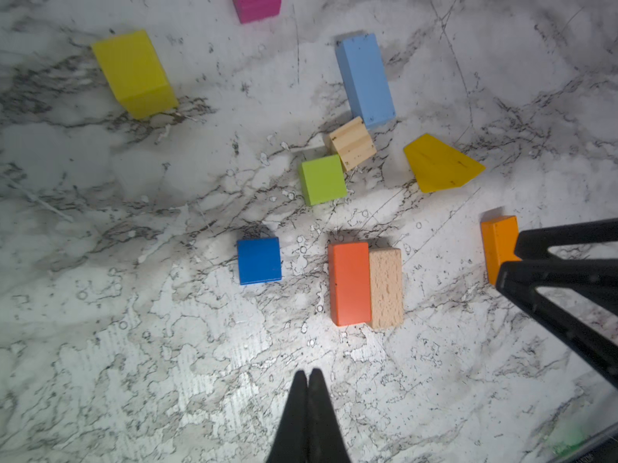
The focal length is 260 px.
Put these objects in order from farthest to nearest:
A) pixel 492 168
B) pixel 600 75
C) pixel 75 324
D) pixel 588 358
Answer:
pixel 600 75 > pixel 492 168 > pixel 75 324 > pixel 588 358

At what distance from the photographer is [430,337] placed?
240 mm

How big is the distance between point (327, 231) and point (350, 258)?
1.10 inches

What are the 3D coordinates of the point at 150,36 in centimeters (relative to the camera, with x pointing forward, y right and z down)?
(17.4, -10.6, -12.2)

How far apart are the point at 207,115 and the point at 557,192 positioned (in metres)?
0.348

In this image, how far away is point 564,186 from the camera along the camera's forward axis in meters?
0.281

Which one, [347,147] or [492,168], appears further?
[492,168]

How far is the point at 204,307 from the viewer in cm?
18.7

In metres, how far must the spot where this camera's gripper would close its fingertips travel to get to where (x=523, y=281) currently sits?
0.113

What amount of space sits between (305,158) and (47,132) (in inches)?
6.57

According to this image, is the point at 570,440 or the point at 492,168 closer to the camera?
the point at 492,168

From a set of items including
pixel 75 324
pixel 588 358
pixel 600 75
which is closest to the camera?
pixel 588 358

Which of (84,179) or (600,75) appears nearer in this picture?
(84,179)

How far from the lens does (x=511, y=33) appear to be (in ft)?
0.839

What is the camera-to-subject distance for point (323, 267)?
0.211 meters

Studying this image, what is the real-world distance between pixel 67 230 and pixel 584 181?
0.474 metres

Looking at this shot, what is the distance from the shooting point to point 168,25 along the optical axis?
177 mm

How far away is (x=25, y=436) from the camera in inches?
6.29

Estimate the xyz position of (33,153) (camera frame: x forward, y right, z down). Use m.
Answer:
(0.158, -0.171, -0.045)

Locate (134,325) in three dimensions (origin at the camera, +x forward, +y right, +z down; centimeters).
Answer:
(17.5, -12.0, 6.1)

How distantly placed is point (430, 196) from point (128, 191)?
0.783ft

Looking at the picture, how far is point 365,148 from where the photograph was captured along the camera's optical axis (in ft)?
0.665

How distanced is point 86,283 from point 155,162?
3.43 inches

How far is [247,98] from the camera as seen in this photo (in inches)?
7.56

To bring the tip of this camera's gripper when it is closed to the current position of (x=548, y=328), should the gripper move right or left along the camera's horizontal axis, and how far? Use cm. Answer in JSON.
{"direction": "right", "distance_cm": 11.0}

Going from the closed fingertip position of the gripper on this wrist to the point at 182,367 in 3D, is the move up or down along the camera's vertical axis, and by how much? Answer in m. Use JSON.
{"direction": "down", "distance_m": 0.039}

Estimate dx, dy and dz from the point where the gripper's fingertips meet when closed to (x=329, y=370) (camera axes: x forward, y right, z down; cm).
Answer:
(12.2, 2.0, 5.5)
